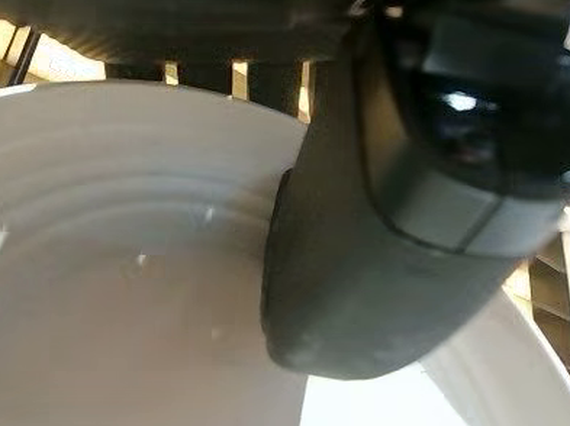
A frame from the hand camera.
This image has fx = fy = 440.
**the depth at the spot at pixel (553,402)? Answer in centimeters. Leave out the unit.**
11.7

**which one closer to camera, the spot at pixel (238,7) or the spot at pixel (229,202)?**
spot at pixel (238,7)

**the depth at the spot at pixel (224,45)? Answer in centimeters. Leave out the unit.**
7.0

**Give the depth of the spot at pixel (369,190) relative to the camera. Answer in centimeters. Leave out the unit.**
5.3

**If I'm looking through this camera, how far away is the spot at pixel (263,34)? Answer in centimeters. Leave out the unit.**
6.5

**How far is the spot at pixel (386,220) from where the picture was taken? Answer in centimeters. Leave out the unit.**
5.3

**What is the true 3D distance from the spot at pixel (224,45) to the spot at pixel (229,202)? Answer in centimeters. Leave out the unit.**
4.6

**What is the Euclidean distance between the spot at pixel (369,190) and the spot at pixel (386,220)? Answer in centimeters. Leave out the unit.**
0.4

